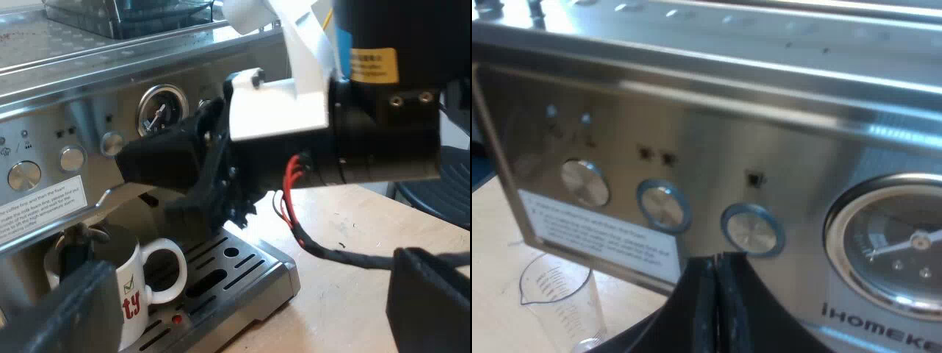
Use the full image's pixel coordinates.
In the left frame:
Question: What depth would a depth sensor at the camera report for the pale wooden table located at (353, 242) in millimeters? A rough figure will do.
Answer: 649

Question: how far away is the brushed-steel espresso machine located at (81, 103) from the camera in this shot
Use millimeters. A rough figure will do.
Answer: 275

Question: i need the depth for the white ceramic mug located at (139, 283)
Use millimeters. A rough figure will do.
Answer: 409

